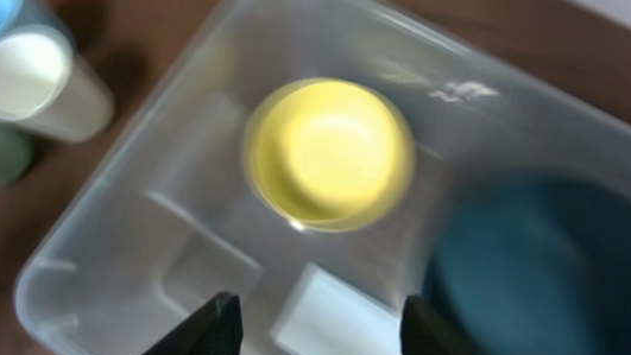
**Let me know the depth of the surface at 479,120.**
278 mm

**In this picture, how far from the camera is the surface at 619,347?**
238 mm

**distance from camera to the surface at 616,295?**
246 mm

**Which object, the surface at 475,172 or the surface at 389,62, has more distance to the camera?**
the surface at 475,172

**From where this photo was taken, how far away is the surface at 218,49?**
259 mm

